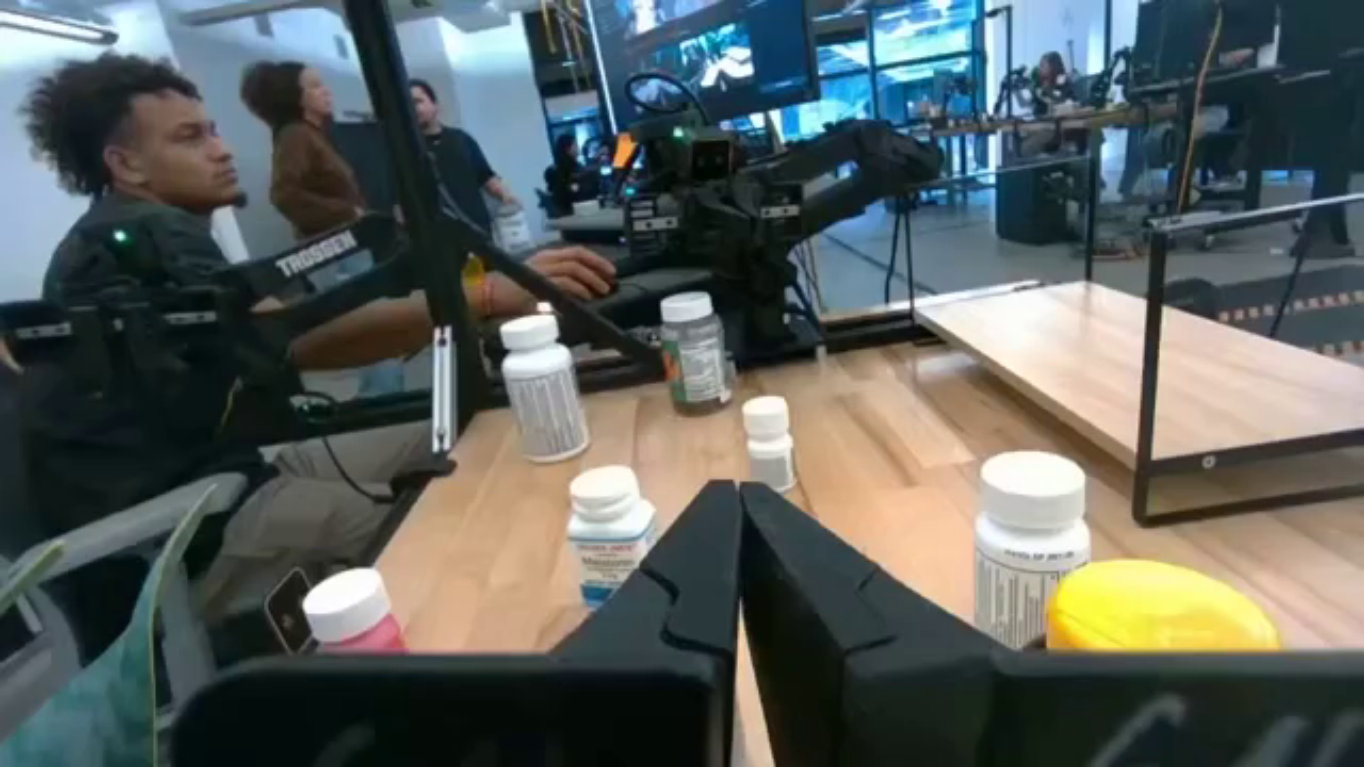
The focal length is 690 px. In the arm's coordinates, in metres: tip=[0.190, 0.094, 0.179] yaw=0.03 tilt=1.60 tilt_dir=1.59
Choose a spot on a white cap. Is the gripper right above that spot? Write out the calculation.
White cap: pixel (1030, 480)
Spot straight below the gripper: below the picture
Offset right in the picture ≈ 0.131 m
Offset up in the picture ≈ 0.181 m
Picture right, in the arm's axes = (cos(yaw), sin(yaw)) = (cos(0.03), sin(0.03)) = (1.000, 0.030)
Picture up, in the arm's axes = (-sin(yaw), cos(yaw)) = (-0.030, 1.000)
Move = offset right × picture right + offset up × picture up = 0.131 × (1.000, 0.030) + 0.181 × (-0.030, 1.000) = (0.126, 0.185) m
Goal = tip + move = (0.190, 0.094) + (0.126, 0.185) = (0.316, 0.279) m
Distance to move = √(0.126² + 0.185²) = 0.224 m
Lined up (within 0.02 m)? 0.224 ≥ 0.02, so no
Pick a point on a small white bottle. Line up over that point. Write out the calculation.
Small white bottle: pixel (612, 514)
Spot straight below the gripper: below the picture
Offset right in the picture ≈ -0.069 m
Offset up in the picture ≈ 0.248 m
Picture right, in the arm's axes = (cos(yaw), sin(yaw)) = (cos(0.03), sin(0.03)) = (1.000, 0.030)
Picture up, in the arm's axes = (-sin(yaw), cos(yaw)) = (-0.030, 1.000)
Move = offset right × picture right + offset up × picture up = -0.069 × (1.000, 0.030) + 0.248 × (-0.030, 1.000) = (-0.076, 0.246) m
Goal = tip + move = (0.190, 0.094) + (-0.076, 0.246) = (0.114, 0.340) m
Distance to move = √((-0.076)² + 0.246²) = 0.257 m
Already lined up (within 0.02 m)? 0.257 ≥ 0.02, so no
